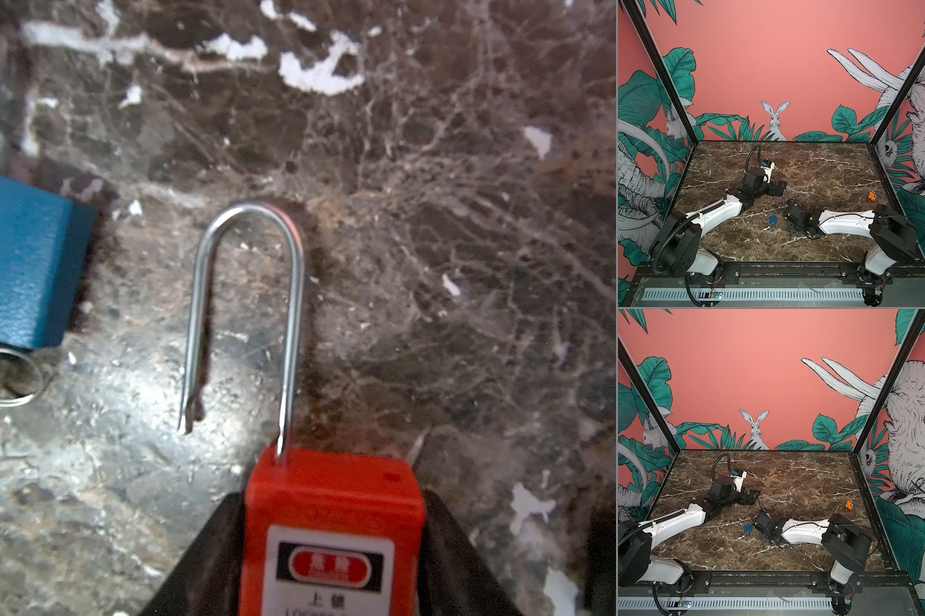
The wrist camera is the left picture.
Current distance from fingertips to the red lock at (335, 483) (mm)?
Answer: 20 millimeters.
